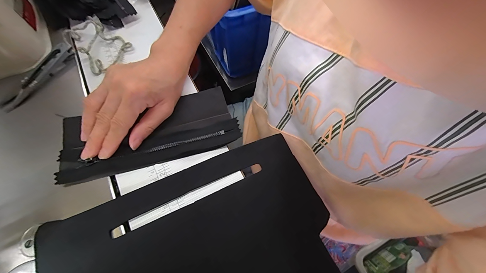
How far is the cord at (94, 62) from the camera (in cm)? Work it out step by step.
Opposite edges: (80, 23), (116, 63)
Real size ≈ 7.2 cm
Size in the image = sqrt((116 - 80)^2 + (63 - 23)^2) = 54 px
Focal length ≈ 210 px
Distance = focal length * real size / size in the image = 210 * 7.2 / 54 = 28.0 cm
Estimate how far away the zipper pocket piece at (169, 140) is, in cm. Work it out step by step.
Opposite edges: (58, 157), (236, 121)
Real size ≈ 20.4 cm
Size in the image = sqrt((236 - 58)^2 + (157 - 121)^2) = 182 px
Distance = focal length * real size / size in the image = 210 * 20.4 / 182 = 23.5 cm
